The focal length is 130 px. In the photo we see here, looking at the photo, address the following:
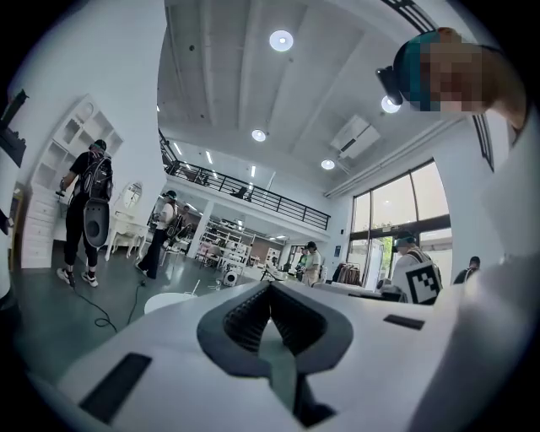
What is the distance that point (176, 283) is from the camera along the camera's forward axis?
6.779ft

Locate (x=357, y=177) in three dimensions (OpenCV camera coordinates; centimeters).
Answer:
(357.1, -163.0, 448.3)

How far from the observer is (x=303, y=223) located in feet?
17.73

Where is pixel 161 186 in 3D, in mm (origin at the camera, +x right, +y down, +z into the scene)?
(-3052, -863, 2902)

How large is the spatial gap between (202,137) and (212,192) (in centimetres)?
352.8

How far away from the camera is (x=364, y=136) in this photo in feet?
10.90

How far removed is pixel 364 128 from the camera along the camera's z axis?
10.227ft

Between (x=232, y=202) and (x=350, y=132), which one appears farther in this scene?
(x=232, y=202)

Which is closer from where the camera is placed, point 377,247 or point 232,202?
point 377,247

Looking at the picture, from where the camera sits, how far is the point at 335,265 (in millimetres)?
4584

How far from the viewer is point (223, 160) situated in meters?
7.62

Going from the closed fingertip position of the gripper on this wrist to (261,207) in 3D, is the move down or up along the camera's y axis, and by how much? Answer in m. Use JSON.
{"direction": "up", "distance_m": 0.479}

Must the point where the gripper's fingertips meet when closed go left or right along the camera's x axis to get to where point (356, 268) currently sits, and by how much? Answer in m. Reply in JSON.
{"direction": "right", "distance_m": 2.826}

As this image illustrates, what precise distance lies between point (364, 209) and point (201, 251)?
6.87m

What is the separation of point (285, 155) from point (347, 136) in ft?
10.54

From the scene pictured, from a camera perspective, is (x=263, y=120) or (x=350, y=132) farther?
(x=263, y=120)

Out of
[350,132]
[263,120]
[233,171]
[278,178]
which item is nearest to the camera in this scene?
[350,132]

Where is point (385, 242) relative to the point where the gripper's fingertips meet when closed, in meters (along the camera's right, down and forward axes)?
(3.843, 0.790, 3.246)

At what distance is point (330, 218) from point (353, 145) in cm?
345.2

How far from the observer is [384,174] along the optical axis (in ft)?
12.09

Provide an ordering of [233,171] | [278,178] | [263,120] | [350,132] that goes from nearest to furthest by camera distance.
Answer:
[350,132] → [263,120] → [278,178] → [233,171]

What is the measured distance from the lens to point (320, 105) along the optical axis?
3468 millimetres

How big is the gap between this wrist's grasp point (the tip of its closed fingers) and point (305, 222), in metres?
5.56

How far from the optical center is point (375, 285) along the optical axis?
124.82 inches

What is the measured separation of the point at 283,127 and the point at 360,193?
448.5 cm

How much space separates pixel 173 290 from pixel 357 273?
16.045 feet

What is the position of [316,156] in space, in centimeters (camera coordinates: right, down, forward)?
(226.8, -295.2, 560.7)
